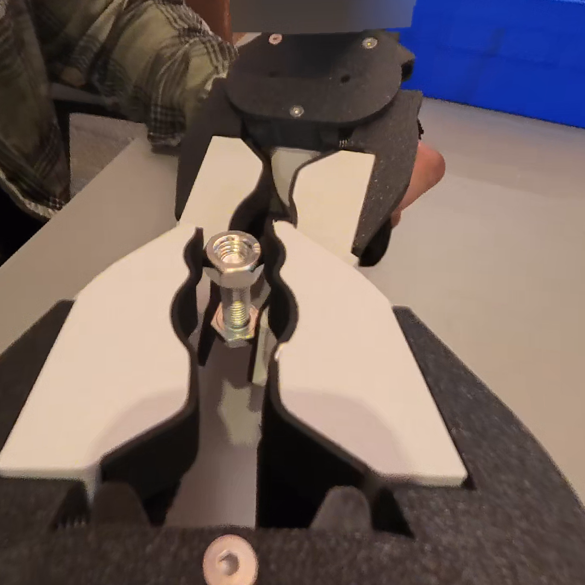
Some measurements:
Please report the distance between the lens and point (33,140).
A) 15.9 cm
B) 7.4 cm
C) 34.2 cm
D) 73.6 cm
C

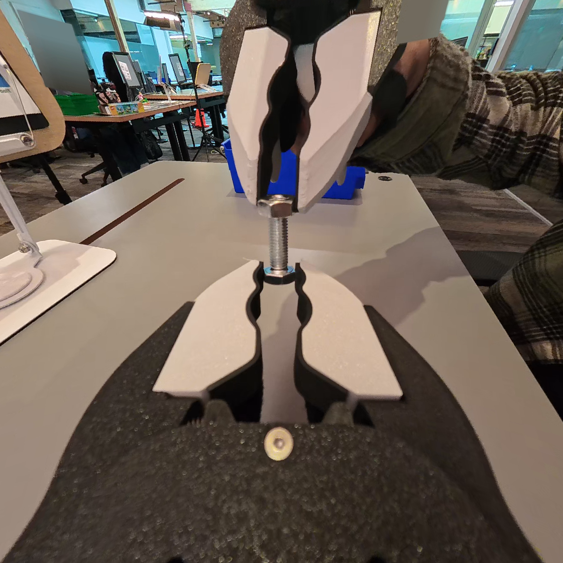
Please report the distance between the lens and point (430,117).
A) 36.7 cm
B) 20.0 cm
B

